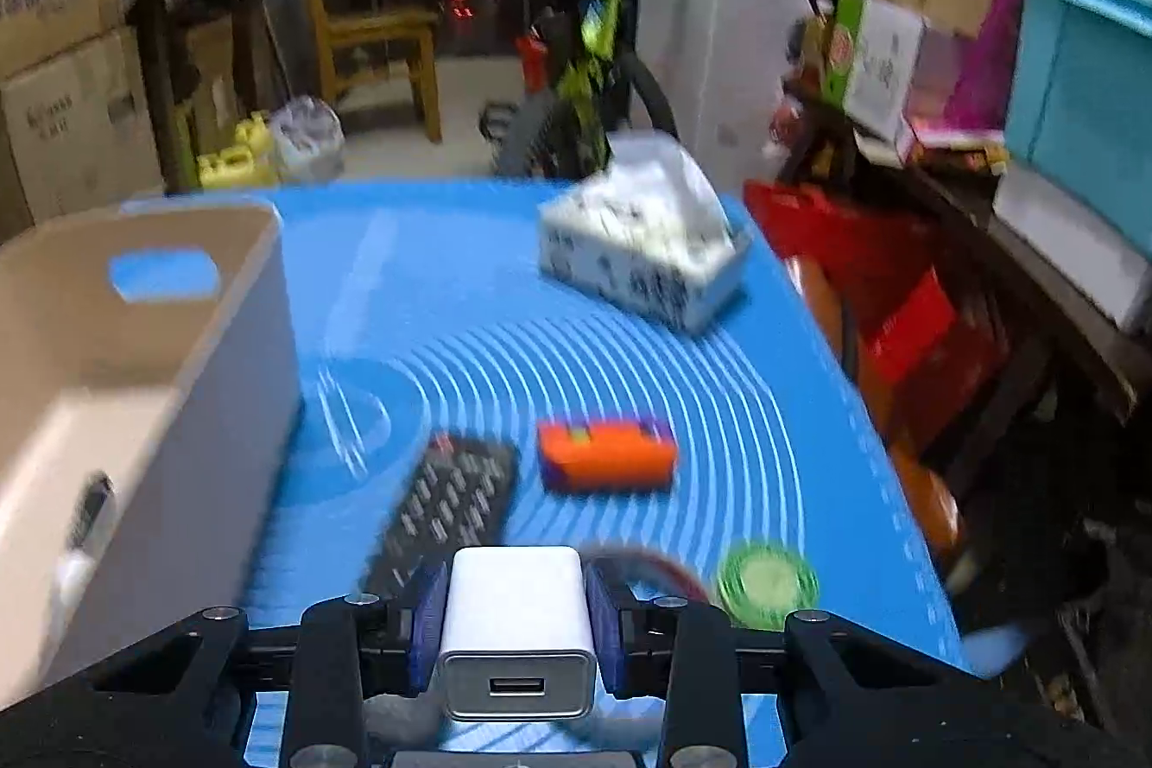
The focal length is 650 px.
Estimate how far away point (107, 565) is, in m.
0.155
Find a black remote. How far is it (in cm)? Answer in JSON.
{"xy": [449, 510], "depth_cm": 29.3}
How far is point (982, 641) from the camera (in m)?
0.674
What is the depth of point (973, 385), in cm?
70.3
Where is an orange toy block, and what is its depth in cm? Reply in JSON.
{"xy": [604, 454], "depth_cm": 31.8}
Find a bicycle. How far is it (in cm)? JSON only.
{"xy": [591, 61], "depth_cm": 91.9}
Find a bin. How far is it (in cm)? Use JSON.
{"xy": [47, 372], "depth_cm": 34.3}
